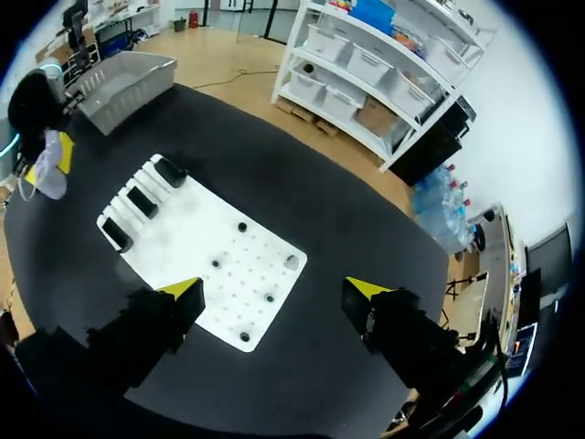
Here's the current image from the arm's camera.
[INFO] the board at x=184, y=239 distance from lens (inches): 9.2
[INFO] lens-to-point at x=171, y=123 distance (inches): 12.1
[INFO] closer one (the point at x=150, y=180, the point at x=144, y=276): point at x=144, y=276
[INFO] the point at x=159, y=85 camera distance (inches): 12.3
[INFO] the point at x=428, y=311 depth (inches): 11.2
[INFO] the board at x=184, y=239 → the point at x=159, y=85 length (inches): 14.8
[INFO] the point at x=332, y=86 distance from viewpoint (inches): 47.4
